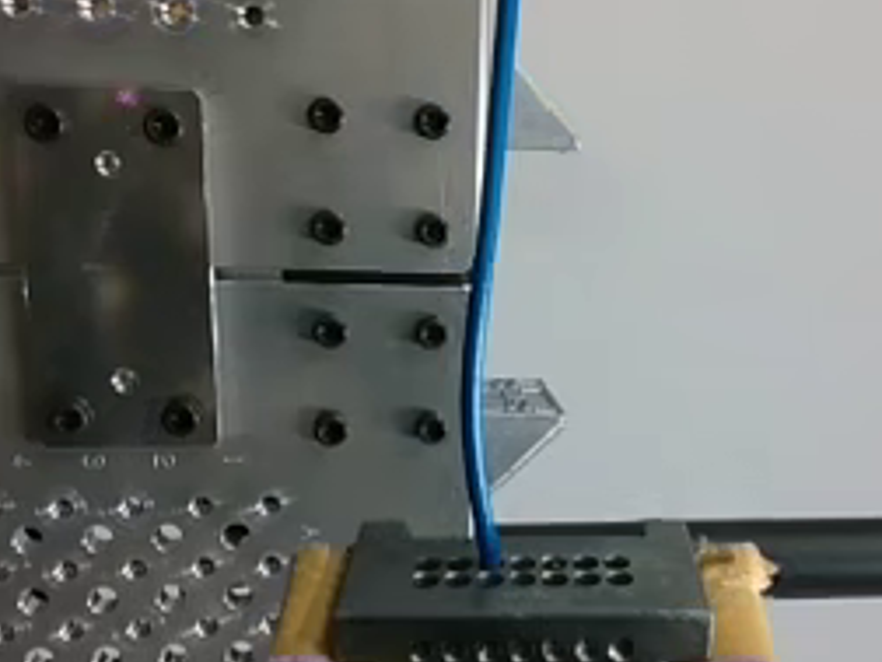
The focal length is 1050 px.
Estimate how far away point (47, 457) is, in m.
0.313
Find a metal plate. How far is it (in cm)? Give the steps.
Location: (106, 169)
Endpoints: (101, 94), (124, 443)
Size in pixels = √((124 − 101)² + (443 − 94)²) = 350 px
True size ≈ 9.7 cm
Distance = focal length × true size ÷ size in pixels = 1050 × 9.7 ÷ 350 = 29.1 cm
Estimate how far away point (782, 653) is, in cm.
40.5
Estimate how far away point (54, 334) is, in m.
0.300
